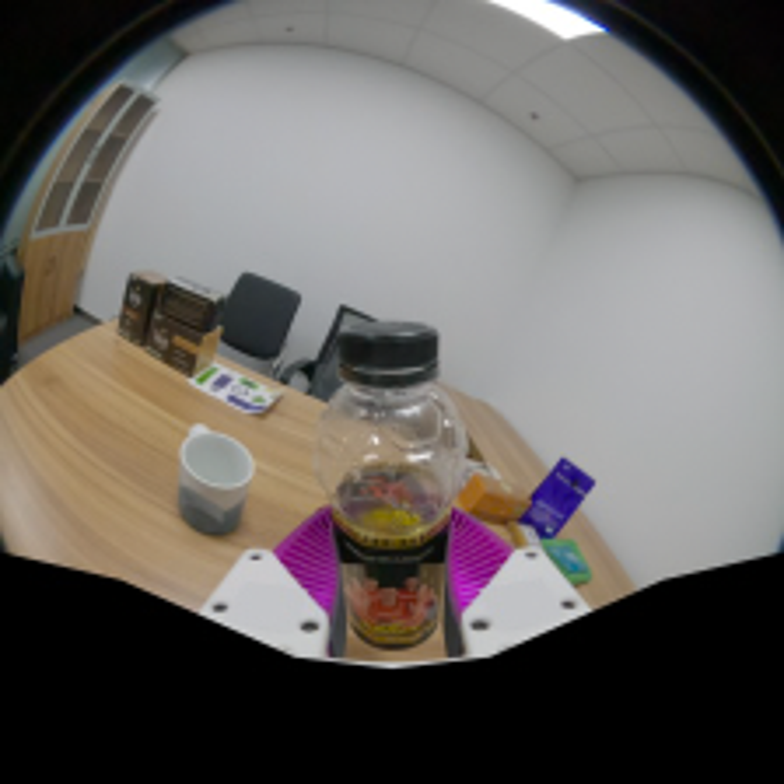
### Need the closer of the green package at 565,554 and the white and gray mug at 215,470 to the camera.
the white and gray mug

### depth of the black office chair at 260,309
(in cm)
140.9 cm

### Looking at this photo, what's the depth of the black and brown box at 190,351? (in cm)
51.0 cm

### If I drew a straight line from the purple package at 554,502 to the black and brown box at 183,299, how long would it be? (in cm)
93.7 cm

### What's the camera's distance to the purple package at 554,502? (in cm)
63.7 cm

